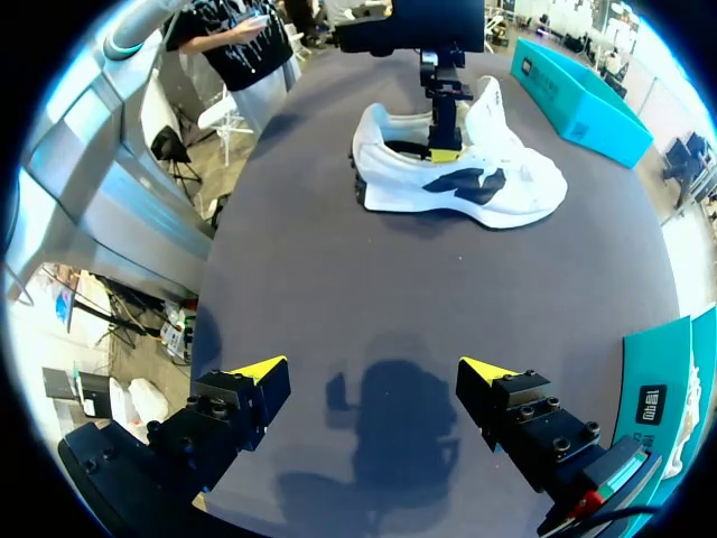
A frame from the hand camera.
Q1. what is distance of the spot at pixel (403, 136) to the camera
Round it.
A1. 25 cm.

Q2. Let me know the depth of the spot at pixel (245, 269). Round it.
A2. 29 cm.

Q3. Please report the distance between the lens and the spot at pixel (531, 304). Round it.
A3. 23 cm.

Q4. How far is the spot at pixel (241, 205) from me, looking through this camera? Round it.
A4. 33 cm.

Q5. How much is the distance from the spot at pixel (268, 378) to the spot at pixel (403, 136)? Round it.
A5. 28 cm.

